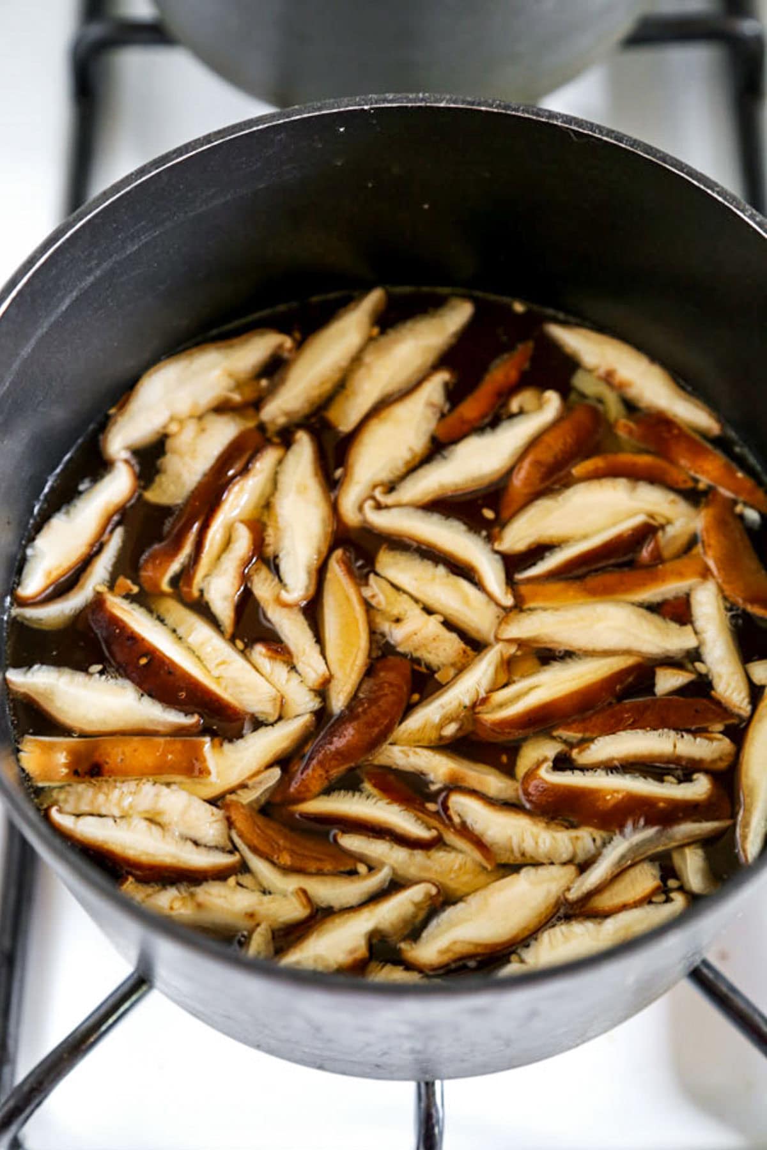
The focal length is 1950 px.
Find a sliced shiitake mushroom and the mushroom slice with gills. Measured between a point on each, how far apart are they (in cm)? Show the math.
Sliced shiitake mushroom: pixel (599, 629), depth ≈ 47.7 cm
Mushroom slice with gills: pixel (621, 797), depth ≈ 45.3 cm
Difference in the image plane ≈ 3.8 cm
Depth difference = 47.7 - 45.3 = 2.4 cm
Total distance = √(difference in the image plane² + depth difference²) = √(3.8² + 2.4²) = 4.5 cm
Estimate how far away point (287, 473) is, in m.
0.50
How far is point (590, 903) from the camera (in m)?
0.45
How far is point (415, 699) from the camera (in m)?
0.47
